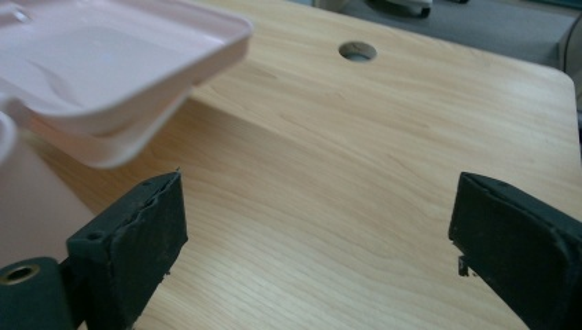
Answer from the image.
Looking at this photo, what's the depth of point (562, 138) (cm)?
I'd estimate 30cm.
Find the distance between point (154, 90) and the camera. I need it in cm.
It's 17cm away.
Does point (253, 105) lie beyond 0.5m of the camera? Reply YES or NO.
NO
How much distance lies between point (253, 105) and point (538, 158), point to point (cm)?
Around 29cm.
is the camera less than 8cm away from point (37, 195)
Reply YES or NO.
NO
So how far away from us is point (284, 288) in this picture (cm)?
I'd say 21cm.
